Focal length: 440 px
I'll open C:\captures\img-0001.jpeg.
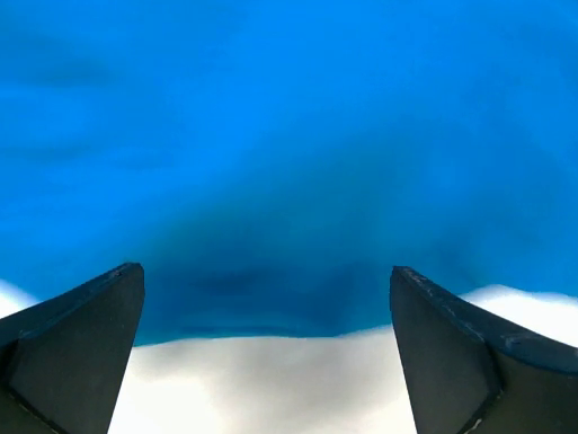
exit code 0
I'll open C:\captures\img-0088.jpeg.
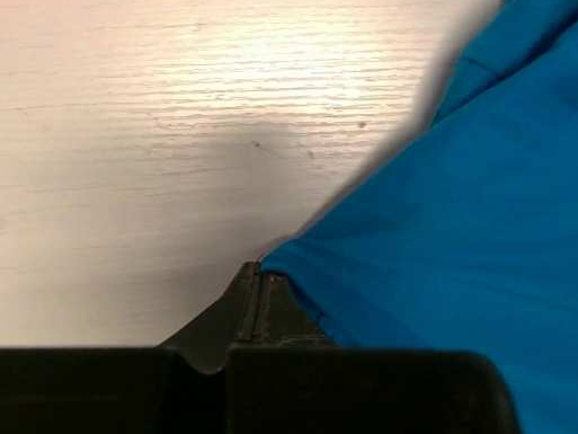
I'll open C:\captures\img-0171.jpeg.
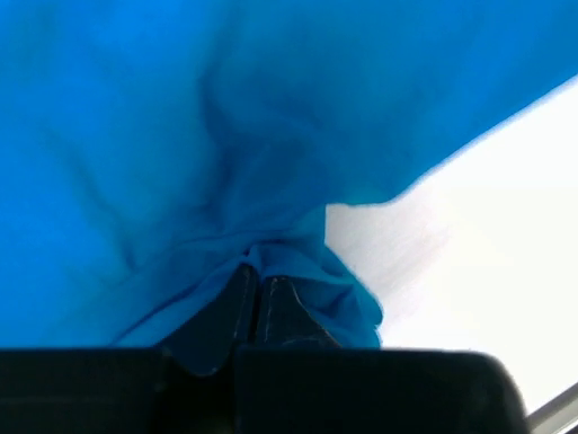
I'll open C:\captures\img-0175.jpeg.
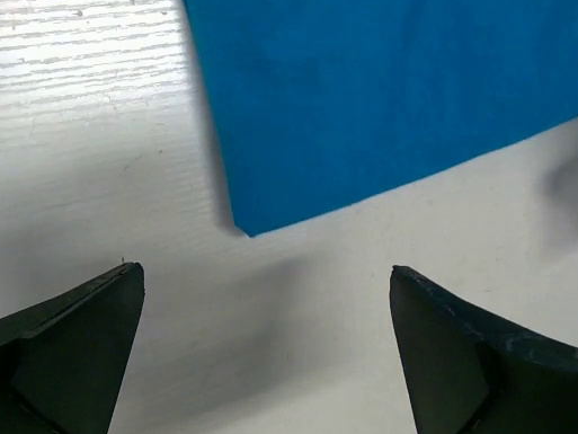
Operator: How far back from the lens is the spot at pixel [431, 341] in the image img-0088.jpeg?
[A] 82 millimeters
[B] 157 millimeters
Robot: B
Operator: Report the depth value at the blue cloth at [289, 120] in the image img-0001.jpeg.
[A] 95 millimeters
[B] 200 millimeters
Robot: B
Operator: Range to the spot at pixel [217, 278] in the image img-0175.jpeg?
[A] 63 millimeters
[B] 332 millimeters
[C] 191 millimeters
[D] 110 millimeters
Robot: C
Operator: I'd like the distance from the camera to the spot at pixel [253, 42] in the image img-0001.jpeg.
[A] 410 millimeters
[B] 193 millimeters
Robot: B
